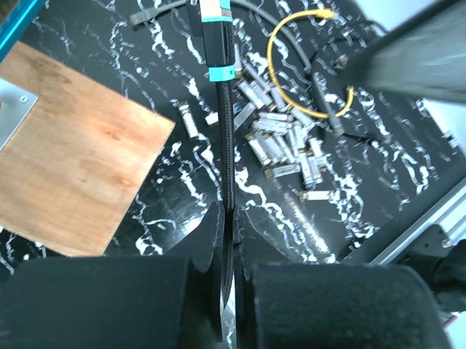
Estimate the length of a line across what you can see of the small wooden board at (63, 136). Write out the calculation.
Physical size ≈ 22.0 cm
Edge pixels: (14, 231), (93, 81)
Apparent size = √((93 − 14)² + (231 − 81)²) = 170 px
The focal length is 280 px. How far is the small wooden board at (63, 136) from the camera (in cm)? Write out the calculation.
Depth = focal length × physical size ÷ apparent size = 280 × 22.0 ÷ 170 = 36.2 cm
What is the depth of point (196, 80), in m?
0.447
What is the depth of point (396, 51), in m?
0.103
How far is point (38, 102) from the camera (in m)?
0.374
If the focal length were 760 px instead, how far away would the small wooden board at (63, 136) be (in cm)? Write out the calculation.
Depth = focal length × physical size ÷ apparent size = 760 × 22.0 ÷ 170 = 98.4 cm
